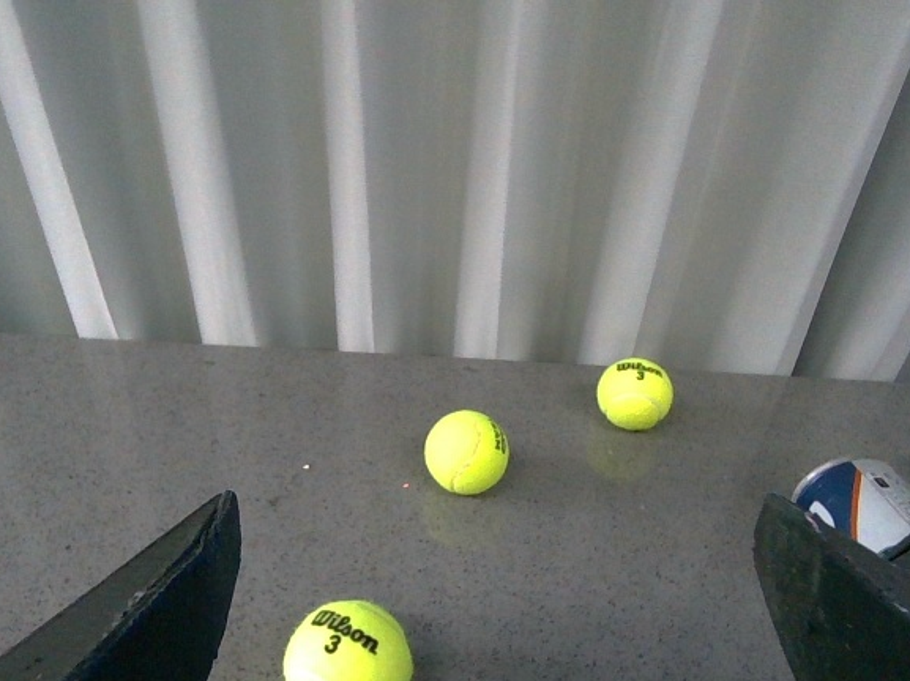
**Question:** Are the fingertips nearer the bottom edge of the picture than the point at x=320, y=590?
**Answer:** No.

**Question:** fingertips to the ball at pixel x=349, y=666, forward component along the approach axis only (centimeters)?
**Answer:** 12.1cm.

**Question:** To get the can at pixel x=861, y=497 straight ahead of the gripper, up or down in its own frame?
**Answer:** Move down.

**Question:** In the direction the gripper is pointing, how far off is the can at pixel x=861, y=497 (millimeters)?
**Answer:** Around 169mm forward.

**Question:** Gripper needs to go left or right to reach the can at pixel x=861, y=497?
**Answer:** right

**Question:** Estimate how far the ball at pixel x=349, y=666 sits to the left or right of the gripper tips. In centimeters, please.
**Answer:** It's 5.1cm left.

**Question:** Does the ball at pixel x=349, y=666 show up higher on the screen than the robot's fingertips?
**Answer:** No.

